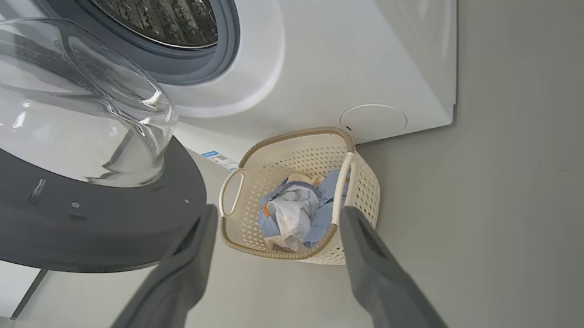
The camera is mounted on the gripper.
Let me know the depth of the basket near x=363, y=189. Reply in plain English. About 0.463 metres.
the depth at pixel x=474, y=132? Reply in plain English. 0.496 metres from the camera.
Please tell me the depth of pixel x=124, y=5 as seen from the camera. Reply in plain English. Roughly 0.550 metres.
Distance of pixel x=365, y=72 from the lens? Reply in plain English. Maybe 0.421 metres.
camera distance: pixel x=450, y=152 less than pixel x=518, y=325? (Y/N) N
